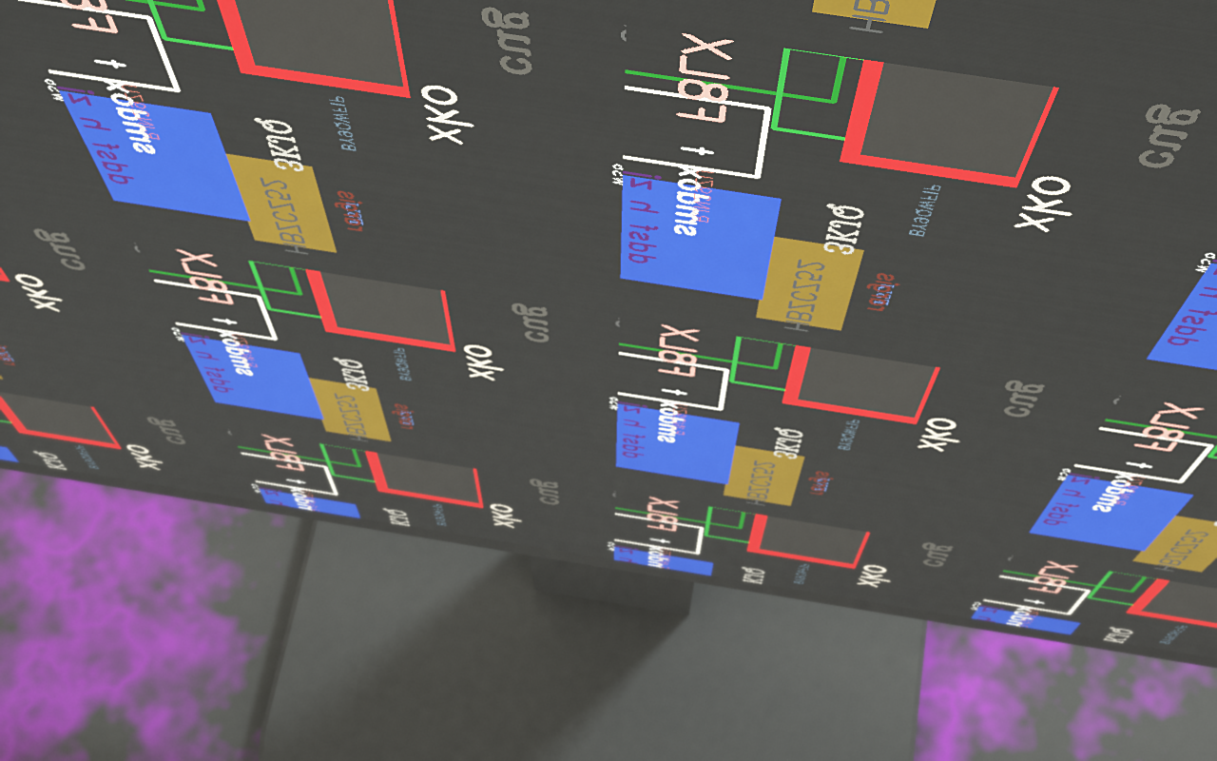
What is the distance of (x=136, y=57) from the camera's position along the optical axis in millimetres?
325

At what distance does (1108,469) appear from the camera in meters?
0.420

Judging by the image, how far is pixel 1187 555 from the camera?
46.2cm

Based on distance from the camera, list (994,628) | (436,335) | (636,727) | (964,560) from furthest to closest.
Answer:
(636,727) > (994,628) > (964,560) > (436,335)

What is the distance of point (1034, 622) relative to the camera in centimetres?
53.2

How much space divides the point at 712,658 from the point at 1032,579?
0.486ft

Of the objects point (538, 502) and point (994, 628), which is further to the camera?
point (994, 628)

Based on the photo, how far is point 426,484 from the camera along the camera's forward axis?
51.2 centimetres

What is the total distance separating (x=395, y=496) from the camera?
0.526 m

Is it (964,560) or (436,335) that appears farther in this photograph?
(964,560)

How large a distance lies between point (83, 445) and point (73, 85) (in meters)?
0.216

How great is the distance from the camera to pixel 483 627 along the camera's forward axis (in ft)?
2.031

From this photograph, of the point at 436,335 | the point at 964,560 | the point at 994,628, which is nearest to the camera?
the point at 436,335

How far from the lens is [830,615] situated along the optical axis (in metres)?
0.621

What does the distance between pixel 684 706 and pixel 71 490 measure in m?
0.236

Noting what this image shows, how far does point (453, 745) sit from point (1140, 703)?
0.238 m

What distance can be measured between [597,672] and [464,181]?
301 millimetres

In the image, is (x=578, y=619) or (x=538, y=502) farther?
(x=578, y=619)

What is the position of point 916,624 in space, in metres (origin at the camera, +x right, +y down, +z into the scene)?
(0.107, 0.085, 0.620)

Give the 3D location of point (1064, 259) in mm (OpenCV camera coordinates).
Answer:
(86, -23, 335)

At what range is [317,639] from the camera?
0.617 metres

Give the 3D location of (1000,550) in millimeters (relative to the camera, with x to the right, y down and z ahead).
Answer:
(106, 46, 482)

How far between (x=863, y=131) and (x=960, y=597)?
0.248m
